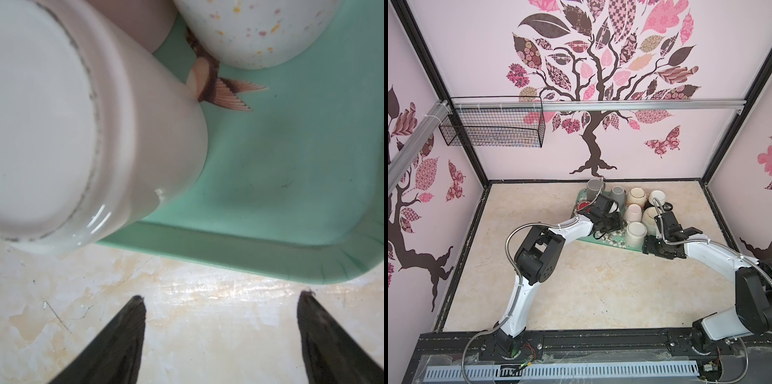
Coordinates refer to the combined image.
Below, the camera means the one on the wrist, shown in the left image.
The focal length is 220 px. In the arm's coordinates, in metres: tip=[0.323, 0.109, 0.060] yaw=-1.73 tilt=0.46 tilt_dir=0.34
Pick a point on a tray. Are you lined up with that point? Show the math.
Tray: at (320, 185)
Where the gripper would land: (235, 272)
Offset right in the image ≈ 0.049 m
Offset up in the image ≈ 0.048 m
Image right, in the arm's axes = (cos(yaw), sin(yaw)) = (cos(-1.73), sin(-1.73)) = (-0.159, -0.987)
Image up, in the arm's axes = (-sin(yaw), cos(yaw)) = (0.987, -0.159)
Move = offset right × image right + offset up × image up = 0.049 × (-0.159, -0.987) + 0.048 × (0.987, -0.159) = (0.040, -0.056) m
New position = tip + move = (0.323, 0.109) + (0.040, -0.056) = (0.363, 0.053) m
Distance to move = √(0.040² + (-0.056)²) = 0.069 m
Lined up (within 0.02 m)? 0.069 ≥ 0.02, so no
